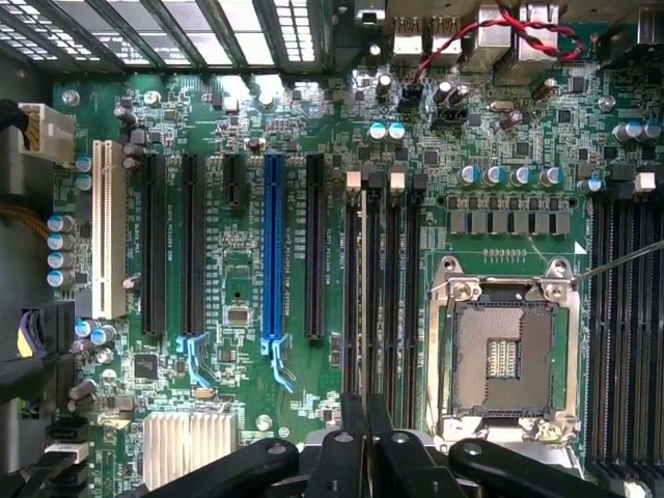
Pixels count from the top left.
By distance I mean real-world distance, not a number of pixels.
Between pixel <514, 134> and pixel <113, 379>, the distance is 9.5 inches.
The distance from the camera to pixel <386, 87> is 7.8 inches.
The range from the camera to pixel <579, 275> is 7.7 inches.
